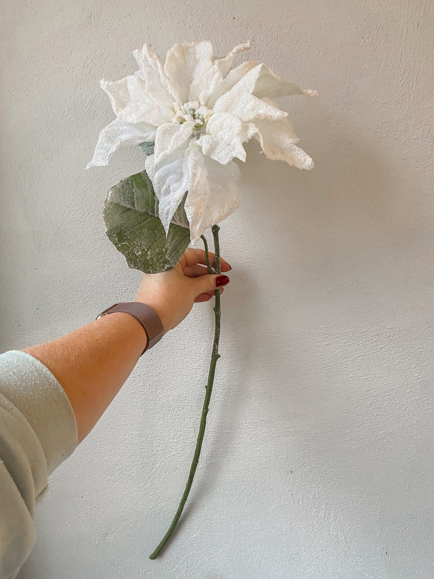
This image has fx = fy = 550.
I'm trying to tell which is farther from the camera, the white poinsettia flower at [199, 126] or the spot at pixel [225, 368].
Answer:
the spot at pixel [225, 368]
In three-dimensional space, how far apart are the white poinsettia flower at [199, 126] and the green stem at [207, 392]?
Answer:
13.8 inches
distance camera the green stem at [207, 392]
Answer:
29.4 inches
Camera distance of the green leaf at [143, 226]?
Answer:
24.8 inches
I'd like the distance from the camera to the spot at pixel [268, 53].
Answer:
26.7 inches
